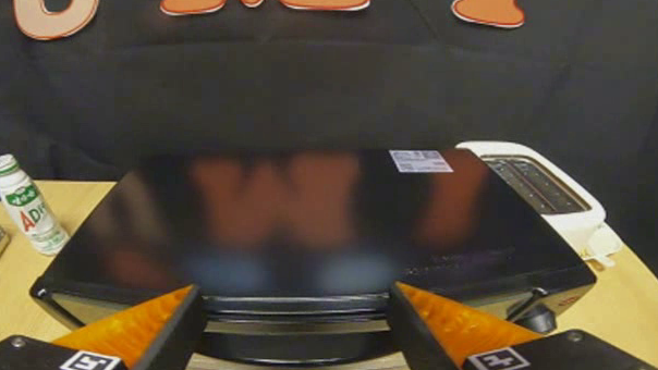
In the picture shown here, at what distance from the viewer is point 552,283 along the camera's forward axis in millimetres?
183

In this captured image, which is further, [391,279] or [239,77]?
[239,77]

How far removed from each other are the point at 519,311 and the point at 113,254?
26.5cm

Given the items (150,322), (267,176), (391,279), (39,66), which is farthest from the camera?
(39,66)

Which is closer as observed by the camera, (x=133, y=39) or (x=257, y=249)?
(x=257, y=249)

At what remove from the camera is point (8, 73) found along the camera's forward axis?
0.609 meters

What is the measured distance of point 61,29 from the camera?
22.71 inches

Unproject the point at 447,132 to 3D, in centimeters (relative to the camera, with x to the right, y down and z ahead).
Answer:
(27.7, -13.8, 79.1)

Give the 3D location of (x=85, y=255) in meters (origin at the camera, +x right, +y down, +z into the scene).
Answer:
(-0.159, 0.056, 0.191)

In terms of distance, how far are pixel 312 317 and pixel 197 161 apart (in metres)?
0.224

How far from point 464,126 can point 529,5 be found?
0.379m

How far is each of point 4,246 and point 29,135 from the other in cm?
52.1

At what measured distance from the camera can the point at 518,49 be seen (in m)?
0.677

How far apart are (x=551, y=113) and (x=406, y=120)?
0.404 meters

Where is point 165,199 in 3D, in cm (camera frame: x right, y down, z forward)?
(-13.1, 1.4, 26.4)

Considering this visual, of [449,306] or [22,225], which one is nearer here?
[449,306]

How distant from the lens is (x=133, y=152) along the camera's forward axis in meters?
0.783

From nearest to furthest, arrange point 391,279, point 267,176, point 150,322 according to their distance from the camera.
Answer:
point 150,322
point 391,279
point 267,176

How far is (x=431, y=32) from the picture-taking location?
2.149 feet

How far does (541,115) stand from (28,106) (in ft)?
4.416

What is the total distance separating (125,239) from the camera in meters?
0.212

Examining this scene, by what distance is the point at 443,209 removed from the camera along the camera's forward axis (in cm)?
26.6

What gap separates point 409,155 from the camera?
359mm
